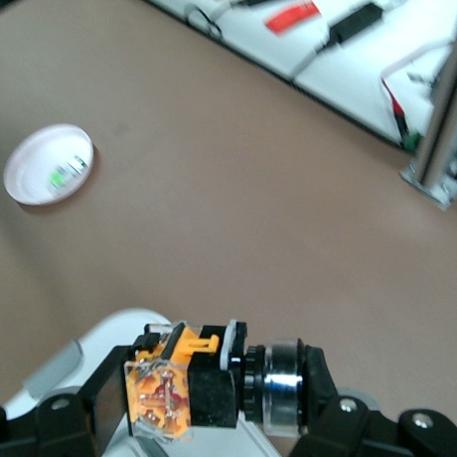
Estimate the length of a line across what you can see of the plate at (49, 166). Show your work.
Real span: about 18.5 cm
Opposite edges: (9, 192), (89, 139)
Span in the image = sqrt((89 - 9)^2 + (192 - 139)^2) = 96 px
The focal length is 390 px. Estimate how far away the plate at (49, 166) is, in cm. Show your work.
Distance = focal length * real span / span in the image = 390 * 18.5 / 96 = 75.2 cm
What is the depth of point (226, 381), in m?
0.132
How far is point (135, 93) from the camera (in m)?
0.827
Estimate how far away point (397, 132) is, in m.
0.641
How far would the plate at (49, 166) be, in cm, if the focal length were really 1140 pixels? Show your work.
Distance = focal length * real span / span in the image = 1140 * 18.5 / 96 = 219.7 cm
